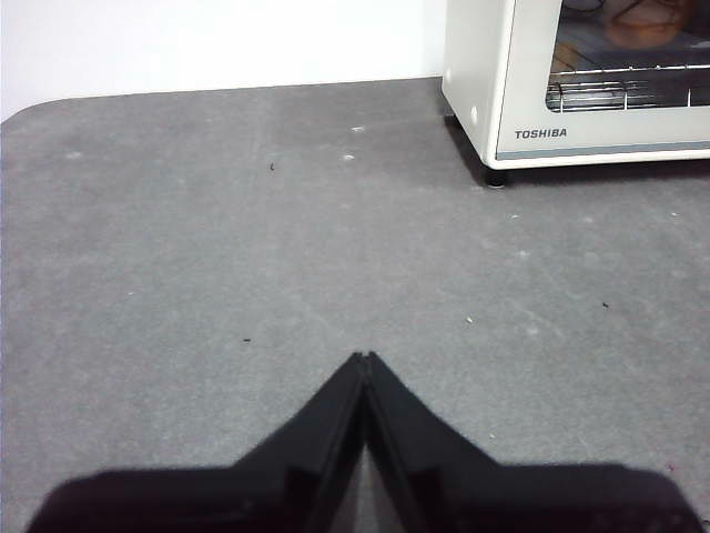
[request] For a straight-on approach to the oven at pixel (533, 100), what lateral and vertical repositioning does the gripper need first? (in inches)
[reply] 5.0 inches right; 2.2 inches up.
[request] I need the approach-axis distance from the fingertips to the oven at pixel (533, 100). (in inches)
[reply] 11.6 inches.
